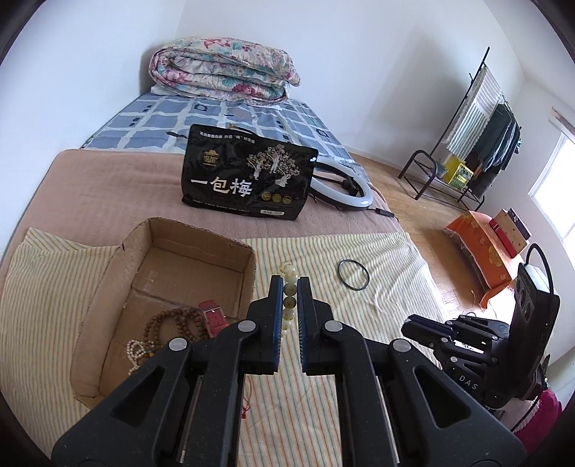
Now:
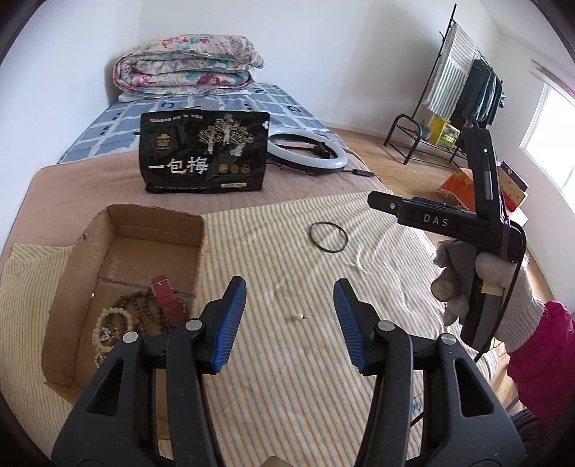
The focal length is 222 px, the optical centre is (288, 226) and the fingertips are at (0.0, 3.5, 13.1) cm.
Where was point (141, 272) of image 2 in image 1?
[179, 289]
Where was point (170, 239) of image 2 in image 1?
[212, 261]
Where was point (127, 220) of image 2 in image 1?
[168, 235]
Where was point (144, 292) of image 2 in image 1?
[185, 311]
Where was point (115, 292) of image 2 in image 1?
[150, 306]
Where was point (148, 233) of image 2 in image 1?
[189, 251]
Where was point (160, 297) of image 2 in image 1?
[214, 324]
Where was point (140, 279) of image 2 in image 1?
[178, 297]
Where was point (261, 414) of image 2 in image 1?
[286, 428]
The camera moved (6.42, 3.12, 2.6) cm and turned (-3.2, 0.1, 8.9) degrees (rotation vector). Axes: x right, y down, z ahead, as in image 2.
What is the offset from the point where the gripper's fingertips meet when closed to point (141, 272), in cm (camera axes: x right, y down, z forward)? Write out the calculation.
Same point in image 1: (179, 289)
Lens distortion: too large to triangulate
Estimated depth: about 24.5 cm
Right of the camera: about -19.7 cm
Down from the camera: about 6.1 cm
From the fingertips = (right, down, depth) - fingertips = (-19.7, 6.1, 24.5) - (0.0, 3.5, 13.1) = (-19.7, 2.6, 11.4) cm
Between the fingers? no
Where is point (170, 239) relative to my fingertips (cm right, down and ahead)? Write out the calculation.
Same point in image 1: (212, 261)
Lens distortion: too large to triangulate
Estimated depth: about 28.7 cm
Right of the camera: about -16.9 cm
Down from the camera: about 1.9 cm
From the fingertips = (right, down, depth) - fingertips = (-16.9, 1.9, 28.7) - (0.0, 3.5, 13.1) = (-16.9, -1.6, 15.6) cm
Between the fingers? no
